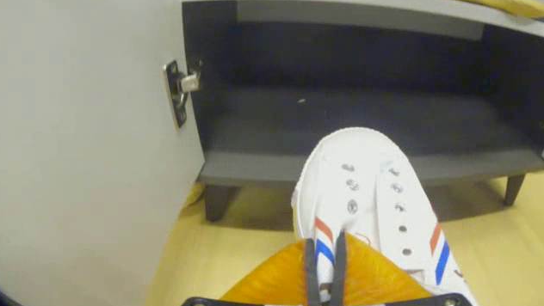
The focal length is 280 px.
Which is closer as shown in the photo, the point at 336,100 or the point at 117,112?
the point at 117,112

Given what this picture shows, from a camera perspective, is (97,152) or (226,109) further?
(226,109)

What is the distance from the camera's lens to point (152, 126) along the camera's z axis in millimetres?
192

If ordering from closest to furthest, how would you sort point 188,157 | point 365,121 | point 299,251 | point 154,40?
point 299,251 → point 154,40 → point 188,157 → point 365,121

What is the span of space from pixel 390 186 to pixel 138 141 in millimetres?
166

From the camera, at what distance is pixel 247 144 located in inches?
12.86

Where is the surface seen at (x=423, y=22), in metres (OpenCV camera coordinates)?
(0.273, -0.263, 0.390)

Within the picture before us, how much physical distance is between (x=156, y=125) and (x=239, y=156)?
0.417 ft

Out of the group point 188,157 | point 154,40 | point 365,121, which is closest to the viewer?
point 154,40

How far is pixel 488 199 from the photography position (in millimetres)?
350

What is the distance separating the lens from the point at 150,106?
7.30 inches

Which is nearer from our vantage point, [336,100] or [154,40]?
[154,40]

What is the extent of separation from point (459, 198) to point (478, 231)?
3.11 inches

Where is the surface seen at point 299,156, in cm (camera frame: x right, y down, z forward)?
(3.0, 0.5, 30.4)

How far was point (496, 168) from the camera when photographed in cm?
25.4

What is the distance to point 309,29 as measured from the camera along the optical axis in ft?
1.432

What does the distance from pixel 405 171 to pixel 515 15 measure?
0.253 metres

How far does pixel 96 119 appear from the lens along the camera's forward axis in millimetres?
132

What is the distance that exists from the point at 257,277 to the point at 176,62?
0.626 feet

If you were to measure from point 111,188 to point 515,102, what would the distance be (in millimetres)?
538

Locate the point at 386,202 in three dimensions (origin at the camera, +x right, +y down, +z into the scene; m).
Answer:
(0.062, 0.034, 0.142)

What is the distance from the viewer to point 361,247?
0.114 m

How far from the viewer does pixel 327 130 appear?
0.346 metres
